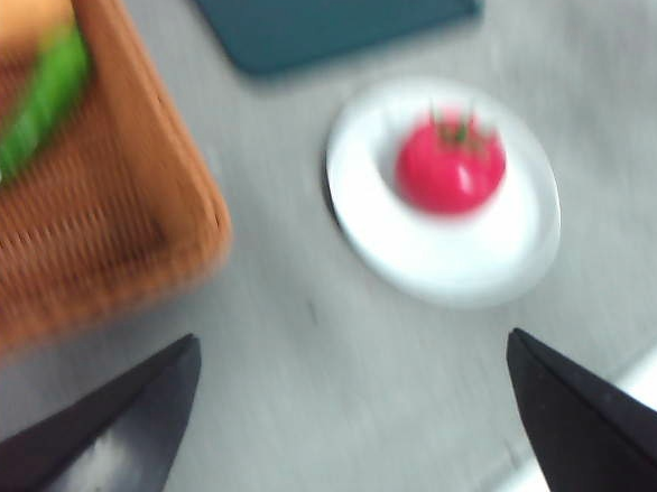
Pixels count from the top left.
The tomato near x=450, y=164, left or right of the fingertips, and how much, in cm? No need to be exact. 6 cm to the right, approximately.
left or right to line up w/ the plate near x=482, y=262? Going by the photo, right.
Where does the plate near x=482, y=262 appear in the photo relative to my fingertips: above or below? In the photo, the plate near x=482, y=262 is above the fingertips.
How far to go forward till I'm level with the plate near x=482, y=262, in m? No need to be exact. The plate near x=482, y=262 is 0.24 m ahead.
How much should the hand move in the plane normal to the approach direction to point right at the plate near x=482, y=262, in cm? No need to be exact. You'd move 9 cm to the right and 9 cm down.
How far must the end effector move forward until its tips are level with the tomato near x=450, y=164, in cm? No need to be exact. It's 24 cm.
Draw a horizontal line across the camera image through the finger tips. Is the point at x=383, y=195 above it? Yes.
